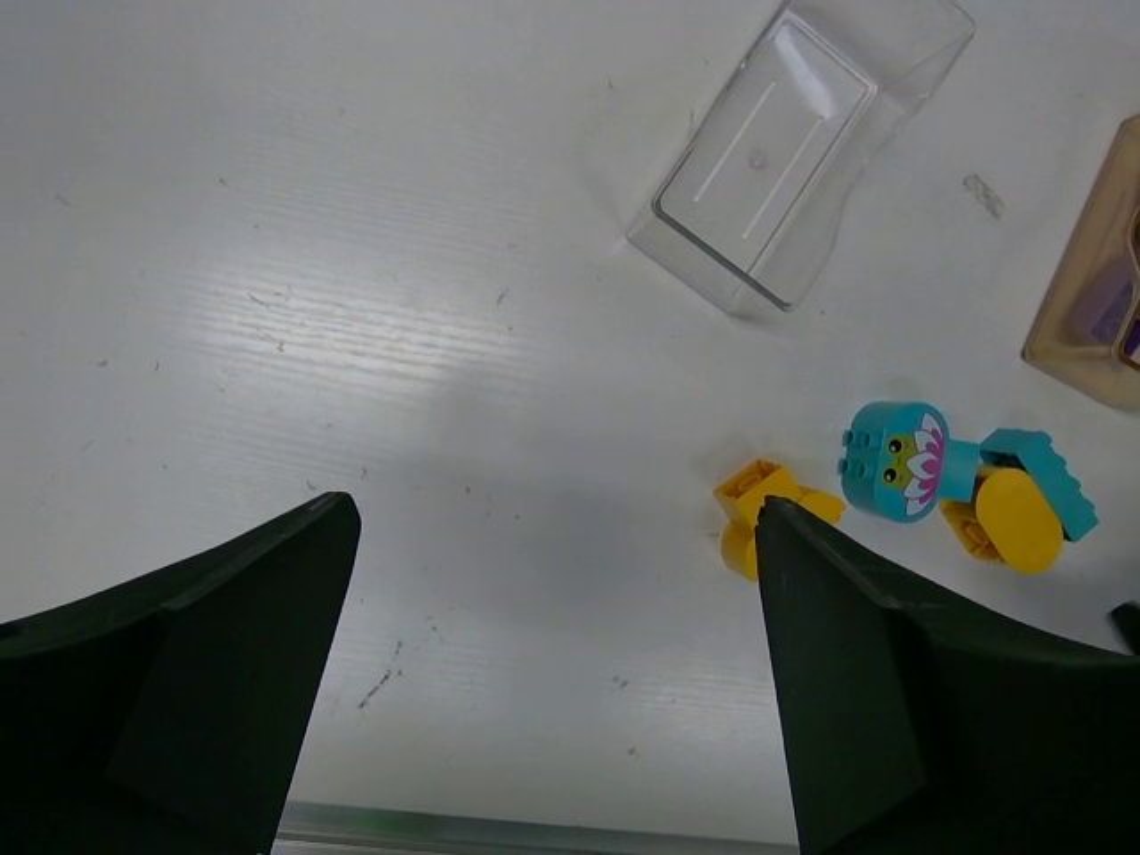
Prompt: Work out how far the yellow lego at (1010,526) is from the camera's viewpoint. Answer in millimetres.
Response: 371 millimetres

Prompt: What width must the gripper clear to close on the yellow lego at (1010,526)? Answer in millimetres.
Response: 49 millimetres

